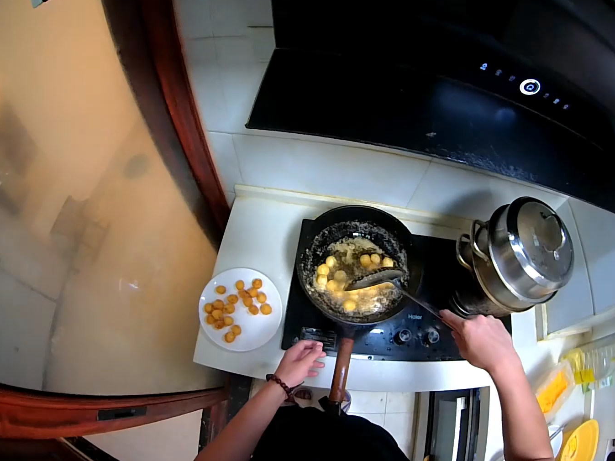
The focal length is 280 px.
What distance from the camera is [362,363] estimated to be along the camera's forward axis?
0.73 meters

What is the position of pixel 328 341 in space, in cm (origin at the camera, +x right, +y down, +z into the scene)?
(5.6, 31.4, 74.7)

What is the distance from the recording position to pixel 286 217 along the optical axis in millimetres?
918

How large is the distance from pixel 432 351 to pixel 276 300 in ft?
1.64

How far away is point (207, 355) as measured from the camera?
0.71 m

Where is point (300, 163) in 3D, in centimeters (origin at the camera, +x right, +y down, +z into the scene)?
(-2.2, -19.8, 82.0)

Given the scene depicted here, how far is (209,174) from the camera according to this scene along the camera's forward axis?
849 millimetres

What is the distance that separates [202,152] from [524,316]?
48.36 inches

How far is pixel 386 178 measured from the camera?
81.1 cm

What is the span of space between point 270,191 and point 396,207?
16.99 inches

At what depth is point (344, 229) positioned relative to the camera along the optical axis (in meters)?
0.81

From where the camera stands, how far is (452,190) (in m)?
0.79

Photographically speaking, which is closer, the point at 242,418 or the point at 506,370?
the point at 506,370

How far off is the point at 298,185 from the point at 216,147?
30.6cm

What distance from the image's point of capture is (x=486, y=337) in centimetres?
35.7

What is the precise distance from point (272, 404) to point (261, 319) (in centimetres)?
34.5

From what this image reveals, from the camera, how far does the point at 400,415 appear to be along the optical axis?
1.26m

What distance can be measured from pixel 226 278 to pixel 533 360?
3.646 feet

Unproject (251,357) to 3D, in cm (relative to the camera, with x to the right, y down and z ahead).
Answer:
(-15.8, 34.8, 70.6)
